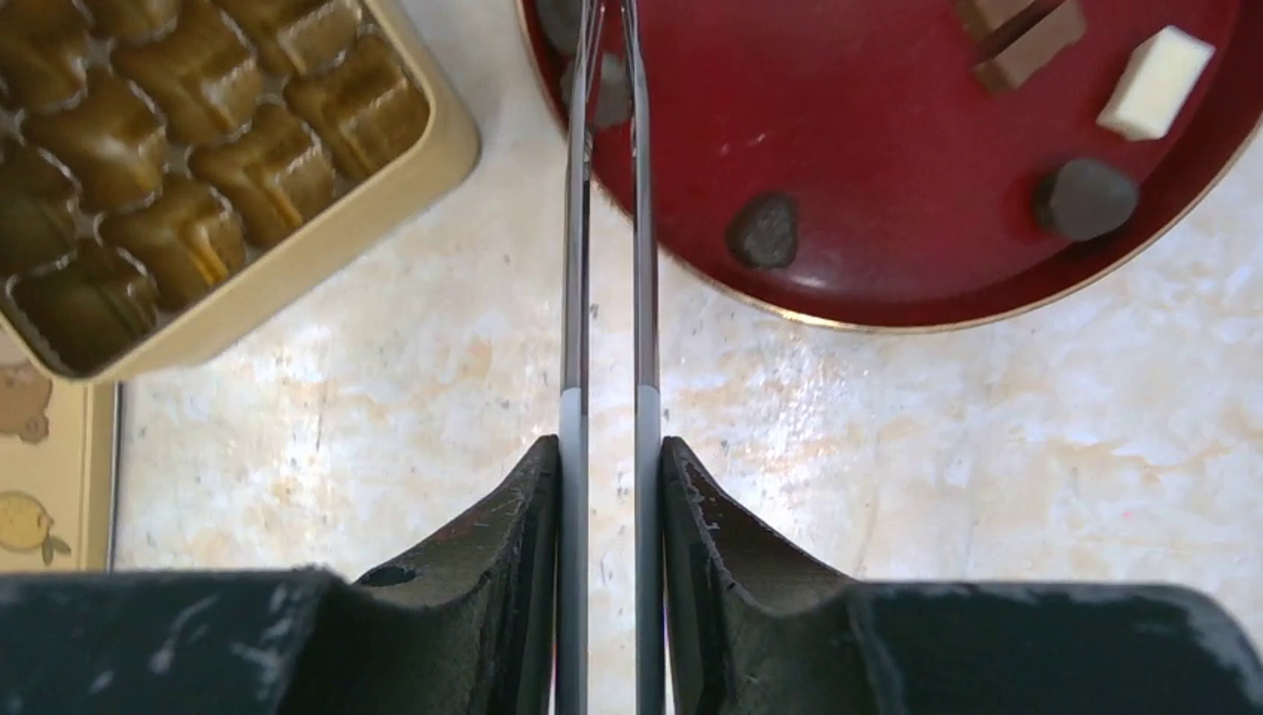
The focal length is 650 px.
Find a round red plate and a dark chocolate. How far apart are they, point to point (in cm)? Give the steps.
Round red plate: pixel (822, 105), depth ~ 26.8 cm
Dark chocolate: pixel (760, 234), depth ~ 25.9 cm
Offset across the image ~ 6.3 cm
Depth offset = 26.8 - 25.9 = 0.9 cm
Total distance = sqrt(offset across the image**2 + depth offset**2) = sqrt(6.3**2 + 0.9**2) = 6.4 cm
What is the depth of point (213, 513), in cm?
30.4
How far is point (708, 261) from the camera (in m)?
0.269
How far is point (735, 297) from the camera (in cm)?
25.7
